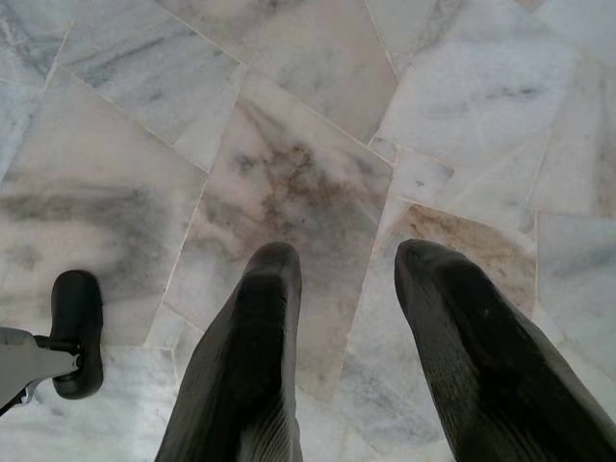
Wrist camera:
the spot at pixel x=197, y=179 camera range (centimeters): 68.3
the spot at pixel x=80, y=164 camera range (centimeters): 66.5
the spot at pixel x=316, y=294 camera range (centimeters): 67.9
